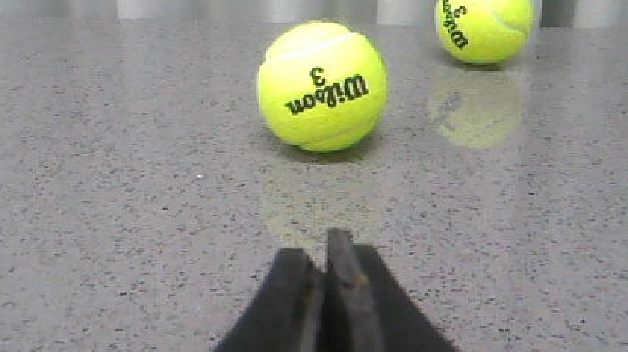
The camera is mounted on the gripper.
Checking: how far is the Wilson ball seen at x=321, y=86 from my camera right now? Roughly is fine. 37 cm
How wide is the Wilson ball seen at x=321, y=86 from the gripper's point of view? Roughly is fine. 7 cm
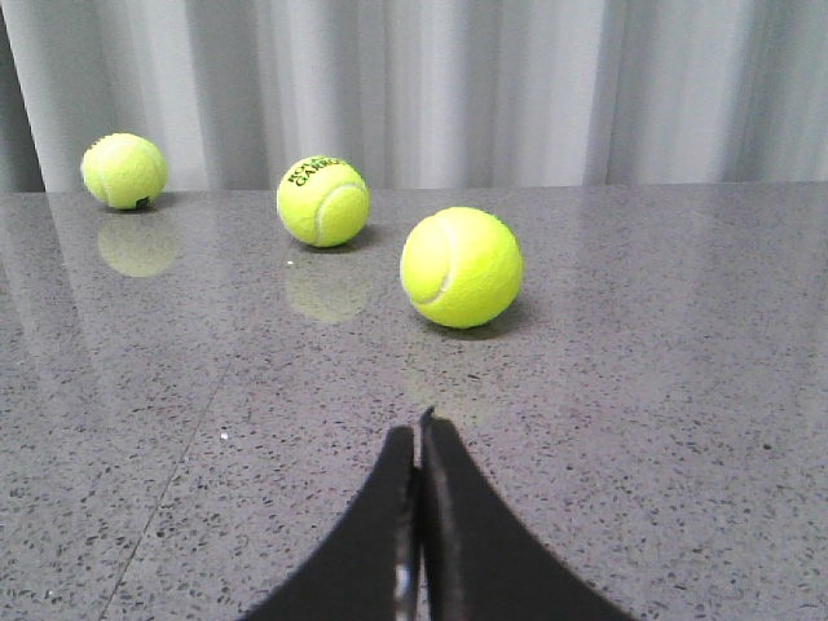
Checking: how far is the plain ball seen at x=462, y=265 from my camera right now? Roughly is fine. 32 cm
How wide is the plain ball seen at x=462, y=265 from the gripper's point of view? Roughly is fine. 7 cm
